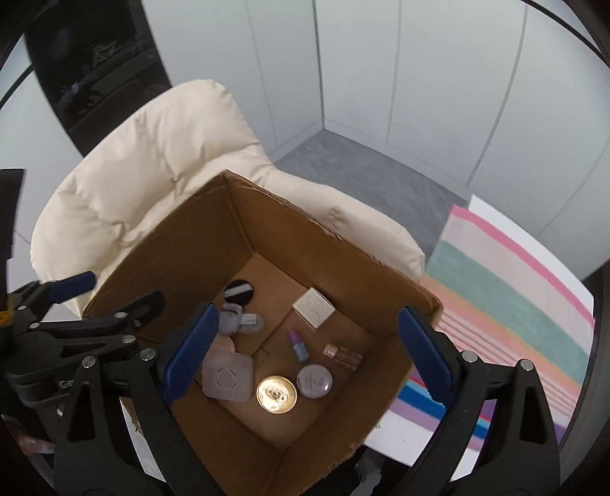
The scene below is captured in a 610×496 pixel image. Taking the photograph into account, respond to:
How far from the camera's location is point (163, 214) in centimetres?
38.8

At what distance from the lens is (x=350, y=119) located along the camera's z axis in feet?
3.757

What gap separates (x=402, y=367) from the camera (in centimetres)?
17.3

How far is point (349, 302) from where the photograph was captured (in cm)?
32.3

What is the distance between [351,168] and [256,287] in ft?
2.977

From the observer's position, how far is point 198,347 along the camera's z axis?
87 millimetres

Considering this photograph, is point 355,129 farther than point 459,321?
Yes

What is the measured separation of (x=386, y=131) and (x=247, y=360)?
1.143 metres

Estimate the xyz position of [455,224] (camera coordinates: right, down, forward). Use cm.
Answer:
(30.1, -3.5, 40.7)

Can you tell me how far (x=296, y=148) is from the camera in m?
1.255

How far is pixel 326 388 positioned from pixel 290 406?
73 mm

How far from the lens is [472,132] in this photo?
711 millimetres

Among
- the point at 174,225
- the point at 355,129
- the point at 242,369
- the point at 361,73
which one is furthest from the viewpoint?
the point at 355,129

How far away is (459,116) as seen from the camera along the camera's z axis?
70.5 cm

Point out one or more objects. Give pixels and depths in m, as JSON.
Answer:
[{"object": "purple-capped bottle", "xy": [299, 346], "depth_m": 0.344}]

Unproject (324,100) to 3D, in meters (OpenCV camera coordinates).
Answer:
(0.098, -0.795, 1.152)

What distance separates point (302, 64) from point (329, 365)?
3.906 ft

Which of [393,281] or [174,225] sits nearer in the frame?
[393,281]
